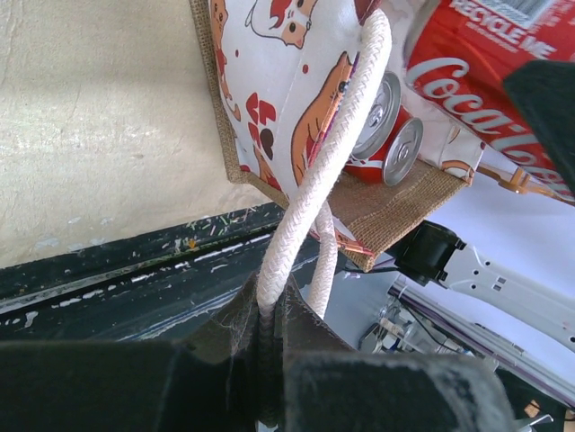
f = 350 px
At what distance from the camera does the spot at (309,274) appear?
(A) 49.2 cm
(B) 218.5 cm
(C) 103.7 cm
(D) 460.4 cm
A
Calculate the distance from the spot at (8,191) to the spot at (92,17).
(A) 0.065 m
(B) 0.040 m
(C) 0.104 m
C
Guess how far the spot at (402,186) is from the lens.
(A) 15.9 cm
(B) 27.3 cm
B
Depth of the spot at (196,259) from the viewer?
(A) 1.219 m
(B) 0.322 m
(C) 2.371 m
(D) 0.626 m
B
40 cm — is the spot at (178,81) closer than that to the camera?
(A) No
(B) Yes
B
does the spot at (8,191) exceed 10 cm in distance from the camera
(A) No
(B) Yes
B
